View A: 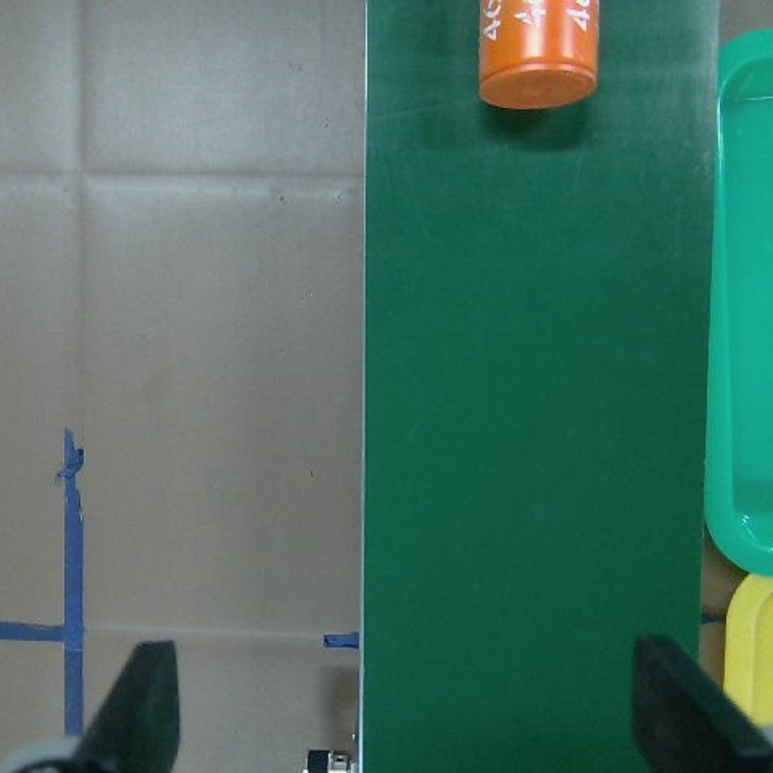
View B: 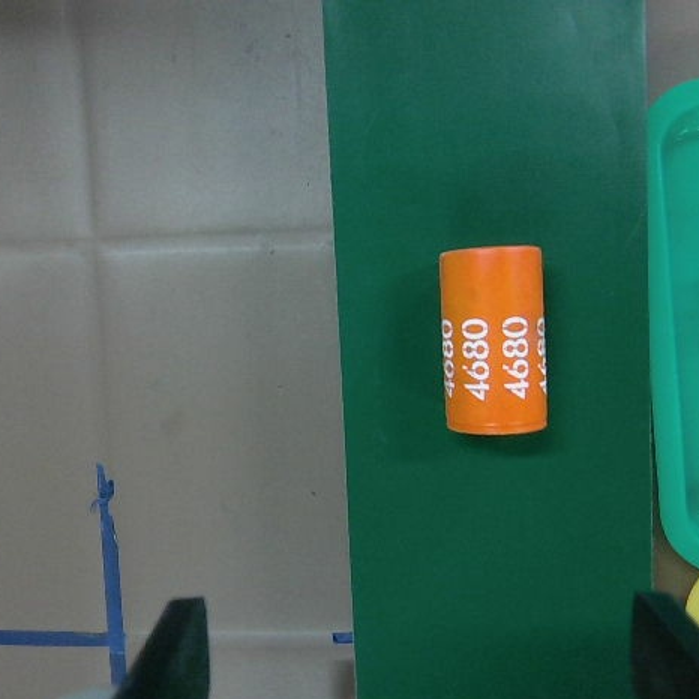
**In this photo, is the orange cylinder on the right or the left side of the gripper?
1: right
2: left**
1

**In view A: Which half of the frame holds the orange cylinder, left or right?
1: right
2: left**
1

